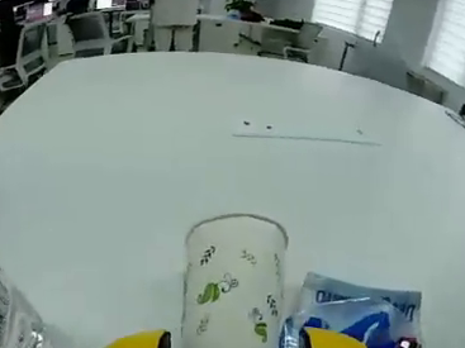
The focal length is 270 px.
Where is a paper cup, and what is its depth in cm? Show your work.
Location: (235, 251)
Endpoints: (185, 286), (281, 294)
Size in the image = sqrt((281 - 185)^2 + (294 - 286)^2) = 96 px
Real size ≈ 5.2 cm
Distance = focal length * real size / size in the image = 270 * 5.2 / 96 = 14.6 cm
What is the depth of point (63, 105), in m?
0.39
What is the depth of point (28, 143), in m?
0.30
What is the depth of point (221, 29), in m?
2.58
